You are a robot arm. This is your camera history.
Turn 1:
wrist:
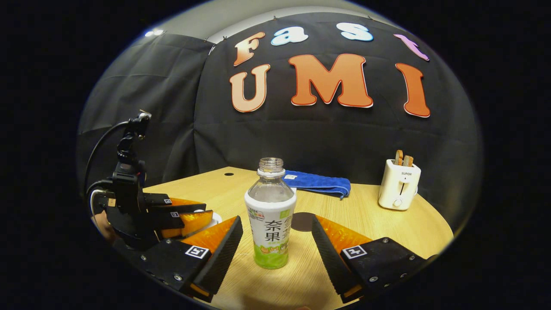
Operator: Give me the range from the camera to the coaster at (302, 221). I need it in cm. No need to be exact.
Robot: 31 cm
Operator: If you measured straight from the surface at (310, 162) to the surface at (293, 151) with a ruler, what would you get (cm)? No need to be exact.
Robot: 9 cm
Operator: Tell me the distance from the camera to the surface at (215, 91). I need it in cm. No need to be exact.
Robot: 73 cm
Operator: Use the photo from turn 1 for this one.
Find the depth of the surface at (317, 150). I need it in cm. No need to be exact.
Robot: 56 cm
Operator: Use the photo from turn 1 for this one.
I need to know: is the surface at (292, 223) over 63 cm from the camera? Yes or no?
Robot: No
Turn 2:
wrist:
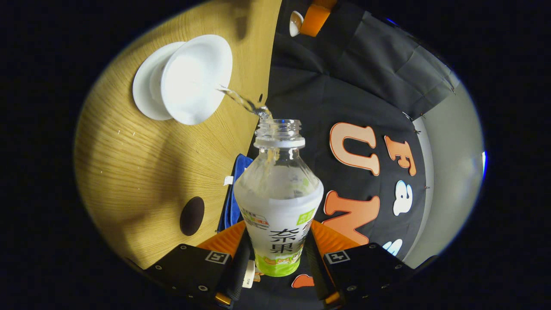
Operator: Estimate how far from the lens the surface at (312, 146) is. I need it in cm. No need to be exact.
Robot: 60 cm
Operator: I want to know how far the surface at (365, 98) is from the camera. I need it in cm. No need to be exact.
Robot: 64 cm
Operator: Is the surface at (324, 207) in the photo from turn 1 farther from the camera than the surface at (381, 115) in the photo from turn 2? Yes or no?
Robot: No
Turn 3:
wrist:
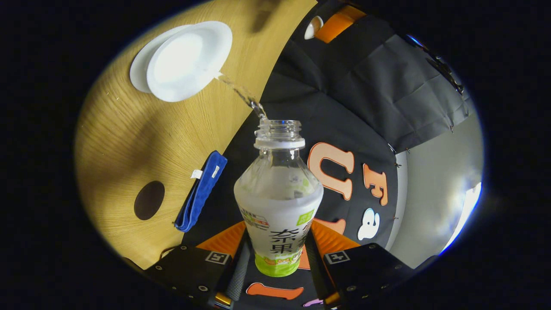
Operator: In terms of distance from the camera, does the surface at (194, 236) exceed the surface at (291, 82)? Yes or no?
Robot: No
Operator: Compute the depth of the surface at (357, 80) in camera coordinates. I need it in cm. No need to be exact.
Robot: 60 cm
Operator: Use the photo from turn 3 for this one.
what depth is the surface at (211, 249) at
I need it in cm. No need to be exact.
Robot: 7 cm
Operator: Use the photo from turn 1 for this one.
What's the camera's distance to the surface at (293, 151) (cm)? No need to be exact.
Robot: 61 cm
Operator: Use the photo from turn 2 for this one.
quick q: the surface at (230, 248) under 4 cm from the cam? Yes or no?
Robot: No
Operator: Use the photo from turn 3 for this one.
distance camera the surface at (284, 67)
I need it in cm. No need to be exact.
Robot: 66 cm
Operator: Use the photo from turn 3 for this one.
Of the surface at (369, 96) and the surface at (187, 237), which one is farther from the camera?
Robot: The surface at (369, 96)
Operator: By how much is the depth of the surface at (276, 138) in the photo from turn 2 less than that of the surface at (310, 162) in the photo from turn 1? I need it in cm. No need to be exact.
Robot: 51 cm
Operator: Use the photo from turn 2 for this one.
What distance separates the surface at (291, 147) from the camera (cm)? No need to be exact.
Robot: 8 cm
